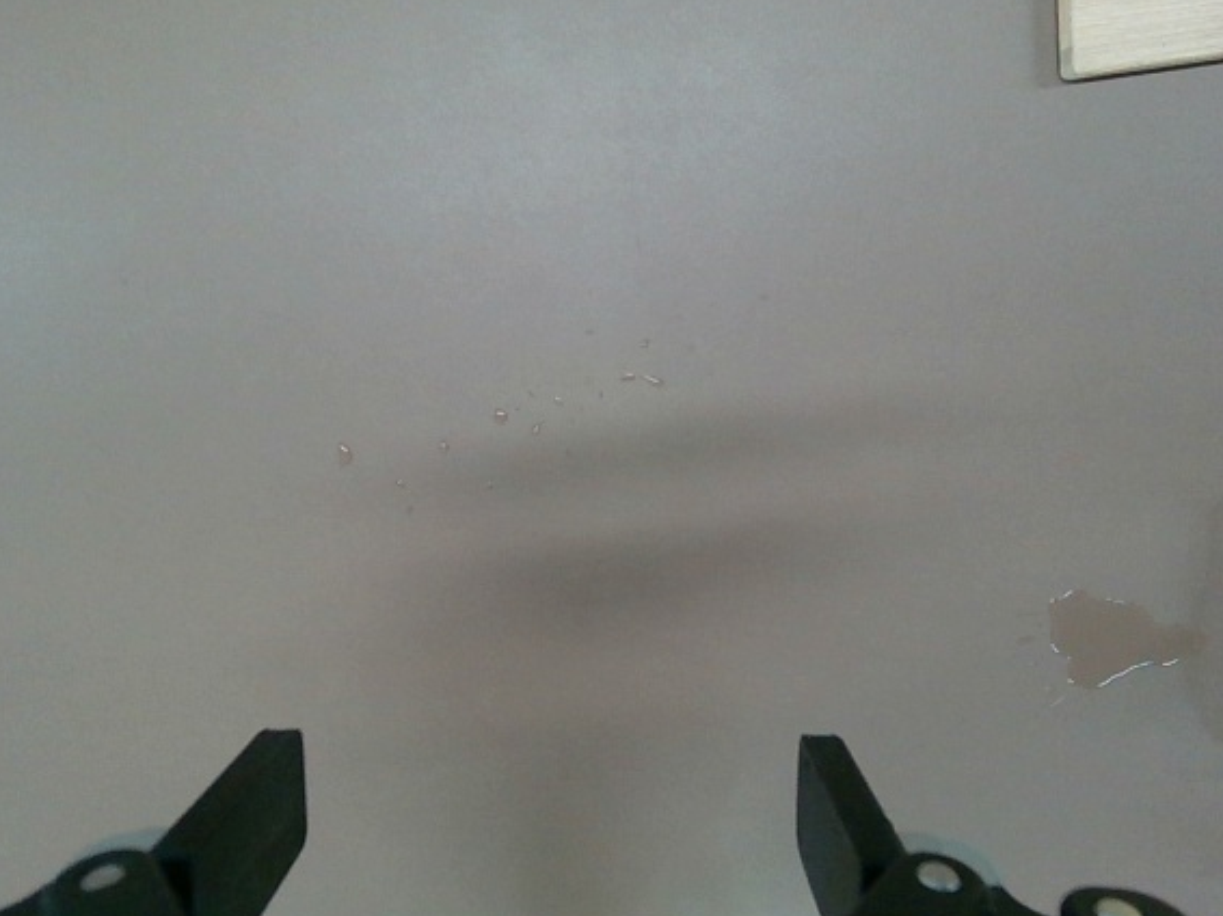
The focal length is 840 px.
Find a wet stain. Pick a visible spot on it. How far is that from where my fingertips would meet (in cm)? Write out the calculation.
Where the fingertips would meet: pixel (554, 753), depth: about 16.4 cm
Wet stain: pixel (1107, 638), depth: about 55.3 cm
Forward = object depth - fingertip depth = 55.3 - 16.4 = 38.9 cm
Right of the fingertips: about 34.3 cm
Down from the fingertips: about 7.2 cm
Straight-line distance = sqrt(forward^2 + right^2 + down^2) = sqrt(38.9^2 + 34.3^2 + 7.2^2) = 52.4 cm
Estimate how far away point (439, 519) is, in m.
0.55
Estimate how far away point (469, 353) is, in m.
0.52
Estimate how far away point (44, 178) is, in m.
0.51
